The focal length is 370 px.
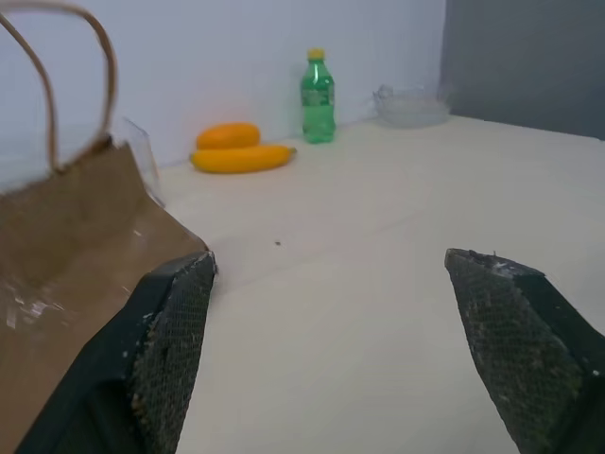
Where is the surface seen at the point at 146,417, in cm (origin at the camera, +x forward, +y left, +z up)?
(6.1, 2.6, -3.1)

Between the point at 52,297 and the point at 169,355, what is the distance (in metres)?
0.172

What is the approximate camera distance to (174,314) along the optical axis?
7.2cm

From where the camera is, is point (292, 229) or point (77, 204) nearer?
point (77, 204)

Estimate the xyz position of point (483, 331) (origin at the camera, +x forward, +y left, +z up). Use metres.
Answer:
(0.083, -0.040, -0.023)

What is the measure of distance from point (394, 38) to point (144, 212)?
0.715m

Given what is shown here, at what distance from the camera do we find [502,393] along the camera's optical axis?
0.075 meters

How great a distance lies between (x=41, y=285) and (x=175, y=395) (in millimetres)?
172

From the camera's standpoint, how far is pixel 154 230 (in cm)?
27.2

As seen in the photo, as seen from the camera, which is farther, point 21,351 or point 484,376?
point 21,351

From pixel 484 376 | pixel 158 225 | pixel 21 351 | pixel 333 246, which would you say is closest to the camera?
pixel 484 376

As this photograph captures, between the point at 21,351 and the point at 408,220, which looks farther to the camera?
the point at 408,220

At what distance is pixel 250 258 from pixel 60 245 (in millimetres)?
167

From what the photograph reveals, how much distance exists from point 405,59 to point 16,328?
84.3 cm

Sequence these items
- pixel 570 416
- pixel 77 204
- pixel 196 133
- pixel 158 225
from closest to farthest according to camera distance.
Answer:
pixel 570 416 < pixel 77 204 < pixel 158 225 < pixel 196 133

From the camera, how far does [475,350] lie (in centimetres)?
8.6

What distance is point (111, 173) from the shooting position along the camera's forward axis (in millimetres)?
247

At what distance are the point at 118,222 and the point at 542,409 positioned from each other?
0.252 m

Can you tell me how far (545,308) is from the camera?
6.6 cm

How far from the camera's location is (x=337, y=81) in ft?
2.466

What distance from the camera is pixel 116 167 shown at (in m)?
0.252

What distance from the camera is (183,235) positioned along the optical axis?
0.945ft

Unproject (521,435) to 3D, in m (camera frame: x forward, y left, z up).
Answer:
(0.069, -0.041, -0.039)
